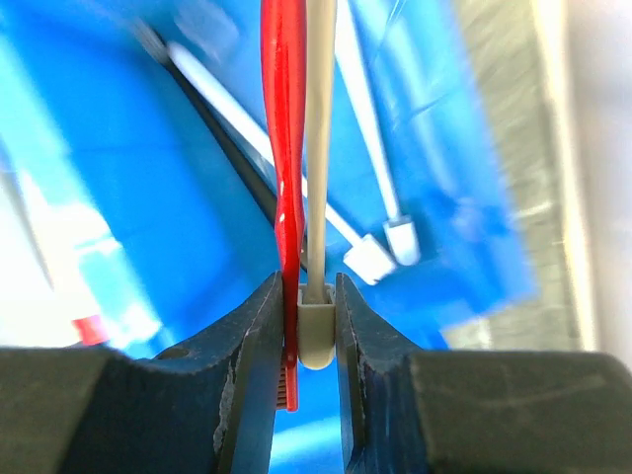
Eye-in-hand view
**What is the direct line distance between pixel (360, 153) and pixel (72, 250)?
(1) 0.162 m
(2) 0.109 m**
(1) 0.162 m

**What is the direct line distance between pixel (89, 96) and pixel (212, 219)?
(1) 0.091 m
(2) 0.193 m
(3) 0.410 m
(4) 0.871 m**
(1) 0.091 m

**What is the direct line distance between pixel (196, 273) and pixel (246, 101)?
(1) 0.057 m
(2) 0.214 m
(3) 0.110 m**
(3) 0.110 m

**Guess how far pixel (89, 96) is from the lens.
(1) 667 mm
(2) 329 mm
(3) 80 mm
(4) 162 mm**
(4) 162 mm

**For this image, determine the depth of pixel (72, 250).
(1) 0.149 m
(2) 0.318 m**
(1) 0.149 m

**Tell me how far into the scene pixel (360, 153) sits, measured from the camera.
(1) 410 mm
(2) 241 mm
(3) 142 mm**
(2) 241 mm

